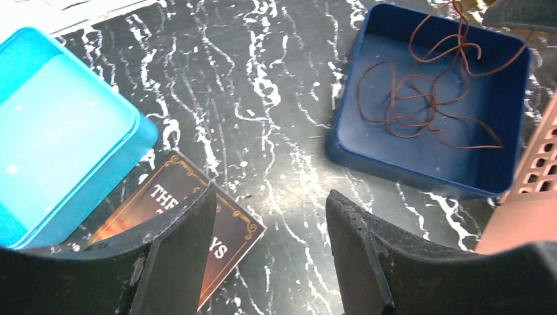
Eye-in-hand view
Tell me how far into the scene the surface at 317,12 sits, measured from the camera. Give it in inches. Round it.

15 in

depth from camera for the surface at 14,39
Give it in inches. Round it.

12 in

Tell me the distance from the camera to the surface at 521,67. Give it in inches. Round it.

12 in

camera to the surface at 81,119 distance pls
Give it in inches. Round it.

14 in

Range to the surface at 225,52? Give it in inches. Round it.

15 in

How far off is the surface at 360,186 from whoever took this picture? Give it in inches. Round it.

13 in

